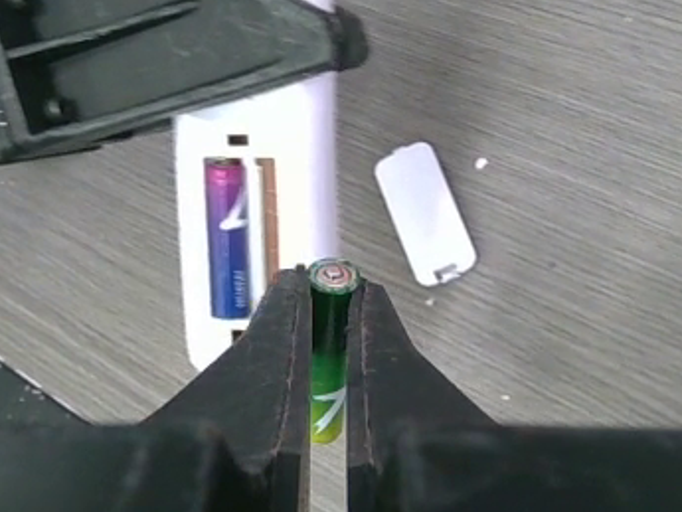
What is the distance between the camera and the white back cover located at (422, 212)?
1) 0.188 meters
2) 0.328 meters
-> 2
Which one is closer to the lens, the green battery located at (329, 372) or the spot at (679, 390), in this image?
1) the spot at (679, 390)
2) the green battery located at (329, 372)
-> 2
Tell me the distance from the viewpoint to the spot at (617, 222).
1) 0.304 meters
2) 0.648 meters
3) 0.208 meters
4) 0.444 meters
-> 1
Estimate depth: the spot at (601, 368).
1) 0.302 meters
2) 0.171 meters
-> 1
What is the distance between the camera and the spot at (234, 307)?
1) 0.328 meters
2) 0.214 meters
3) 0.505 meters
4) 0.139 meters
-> 2
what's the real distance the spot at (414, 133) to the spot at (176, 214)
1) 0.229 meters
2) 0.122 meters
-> 2
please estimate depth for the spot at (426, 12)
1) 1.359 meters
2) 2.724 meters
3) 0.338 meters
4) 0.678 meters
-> 3
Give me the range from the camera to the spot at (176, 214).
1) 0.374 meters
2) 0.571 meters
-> 1
